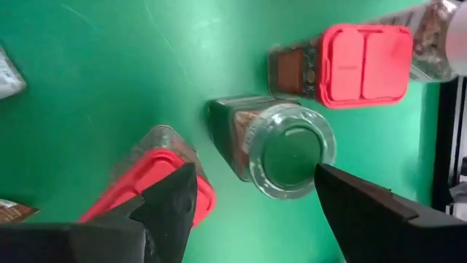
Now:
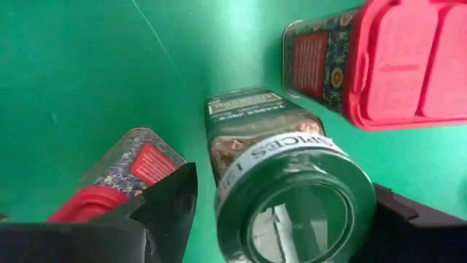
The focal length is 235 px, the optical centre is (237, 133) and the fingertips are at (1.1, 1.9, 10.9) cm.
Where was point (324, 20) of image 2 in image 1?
[298, 41]
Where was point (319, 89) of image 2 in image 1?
[299, 85]
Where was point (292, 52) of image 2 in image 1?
[277, 65]
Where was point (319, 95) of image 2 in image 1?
[300, 90]
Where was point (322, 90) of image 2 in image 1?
[302, 86]
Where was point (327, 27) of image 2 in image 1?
[302, 46]
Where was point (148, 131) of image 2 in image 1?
[168, 128]
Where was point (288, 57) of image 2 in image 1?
[274, 69]
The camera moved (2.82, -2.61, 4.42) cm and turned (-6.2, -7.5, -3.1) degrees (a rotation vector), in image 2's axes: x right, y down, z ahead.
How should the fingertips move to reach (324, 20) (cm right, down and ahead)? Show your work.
Same point in image 1: (298, 41)
Lens distortion: small
Corrected for the turn = (298, 41) rotated by (6.2, 7.5, 3.1) degrees = (343, 10)
Parallax in x = 343 − 324 = 19 px
Pixels from centre = 343 − 237 = 106 px
Depth = (focal length × move right − pixels from centre × move ahead) / parallax = (235 × 2.82 − 106 × 4.42) / 19 = (662.7 − 468.52) / 19 = 194.18 / 19 = 10.2 cm
Right of the camera = (x − centre x) × depth / focal length = (324 − 237) × 10.2 / 235 = 3.8 cm
Down from the camera = (y − centre y) × depth / focal length = (20 − 133) × 10.2 / 235 = -4.9 cm
Offset = (right, down, depth) − fingertips = (3.8, -4.9, 10.2) − (1.1, 1.9, 10.9) = (2.7, -6.8, -0.7) cm
Would closing now pinch that exact spot? no
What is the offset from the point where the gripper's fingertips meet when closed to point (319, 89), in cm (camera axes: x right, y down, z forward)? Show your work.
Same point in image 1: (299, 85)
Lens distortion: small
Corrected for the turn = (299, 85) rotated by (6.2, 7.5, 3.1) degrees = (339, 59)
Parallax in y = 59 − 89 = -30 px
Pixels from centre = 59 − 133 = -74 px
Depth = (focal length × move down − pixels from centre × move ahead) / parallax = (235 × (-2.61) − (-74) × 4.42) / (-30) = (-613.35 − (-327.08)) / (-30) = -286.27 / (-30) = 9.5 cm
Right of the camera = (x − centre x) × depth / focal length = (319 − 237) × 9.5 / 235 = 3.3 cm
Down from the camera = (y − centre y) × depth / focal length = (89 − 133) × 9.5 / 235 = -1.8 cm
Offset = (right, down, depth) − fingertips = (3.3, -1.8, 9.5) − (1.1, 1.9, 10.9) = (2.2, -3.7, -1.4) cm
Would closing now pinch that exact spot? no
